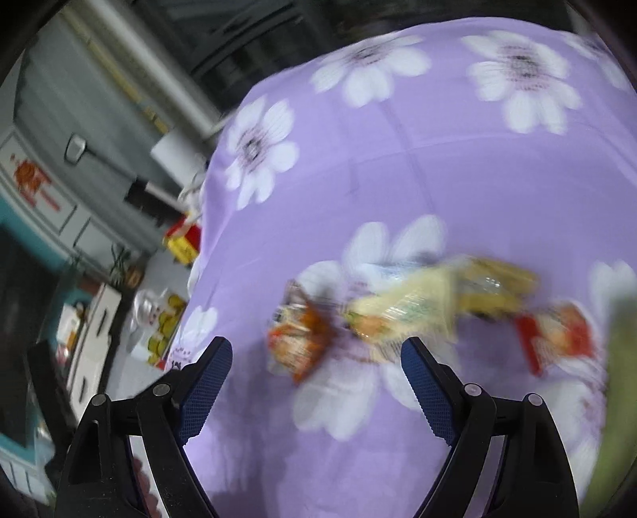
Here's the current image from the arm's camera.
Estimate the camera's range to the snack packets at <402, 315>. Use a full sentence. The range from the camera to the snack packets at <402, 315> is 7.3 inches.
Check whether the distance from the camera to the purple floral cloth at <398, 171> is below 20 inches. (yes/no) Yes
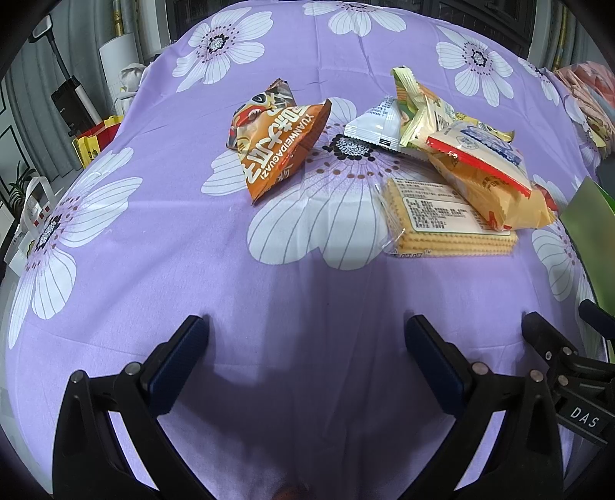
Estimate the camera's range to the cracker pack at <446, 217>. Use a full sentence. The range from the camera to the cracker pack at <446, 217> is 4.9 inches.
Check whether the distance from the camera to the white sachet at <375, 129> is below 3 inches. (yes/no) No
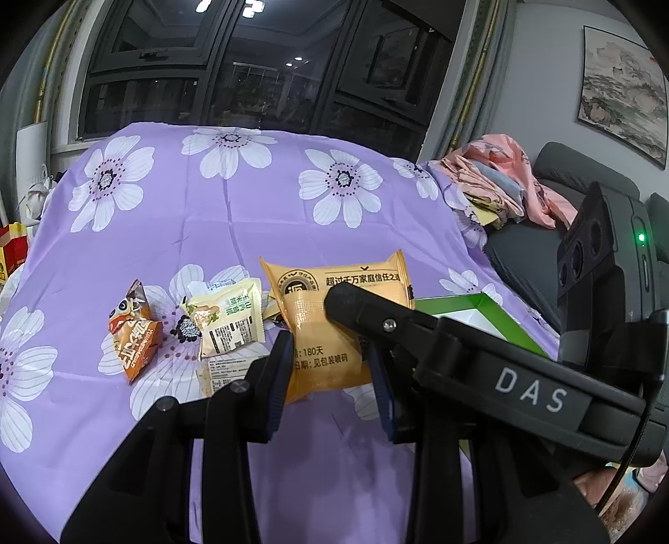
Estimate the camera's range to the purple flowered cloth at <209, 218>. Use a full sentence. The range from the camera to the purple flowered cloth at <209, 218> is 18.7 inches.
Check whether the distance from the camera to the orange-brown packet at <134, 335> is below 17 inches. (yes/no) Yes
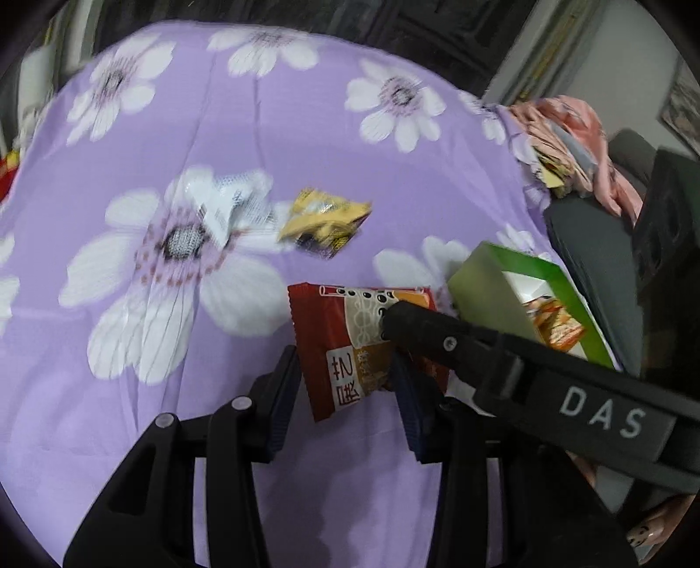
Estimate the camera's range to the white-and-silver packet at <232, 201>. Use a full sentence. The range from the camera to the white-and-silver packet at <232, 201> is 8.0 inches.
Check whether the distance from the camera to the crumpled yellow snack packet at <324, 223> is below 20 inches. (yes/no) Yes
